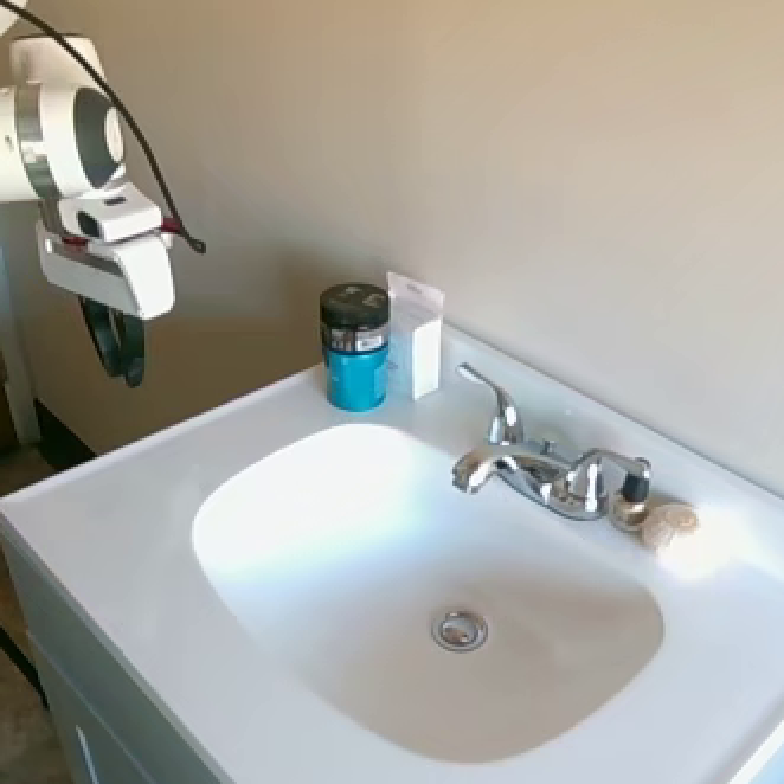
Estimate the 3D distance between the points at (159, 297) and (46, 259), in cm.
18.6
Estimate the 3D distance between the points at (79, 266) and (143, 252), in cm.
10.8
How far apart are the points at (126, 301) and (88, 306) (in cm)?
10.4
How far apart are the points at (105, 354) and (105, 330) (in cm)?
2.6
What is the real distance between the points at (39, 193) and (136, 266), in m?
0.111
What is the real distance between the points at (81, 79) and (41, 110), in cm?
6.9
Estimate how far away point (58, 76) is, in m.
0.798
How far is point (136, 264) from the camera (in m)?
0.880
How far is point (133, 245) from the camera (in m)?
0.883
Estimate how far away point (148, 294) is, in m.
0.894
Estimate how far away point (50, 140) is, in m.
0.769
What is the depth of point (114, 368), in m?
1.021
